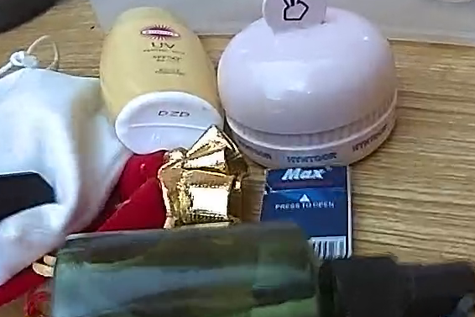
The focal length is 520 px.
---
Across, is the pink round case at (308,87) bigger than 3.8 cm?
yes
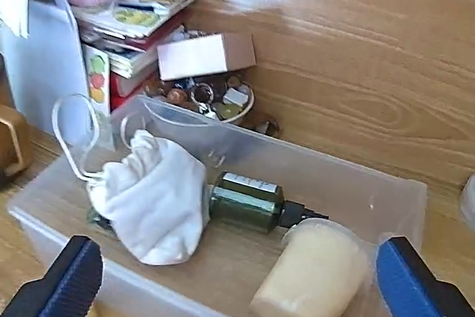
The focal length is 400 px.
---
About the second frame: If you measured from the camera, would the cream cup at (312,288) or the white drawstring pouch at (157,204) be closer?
Closer: the cream cup
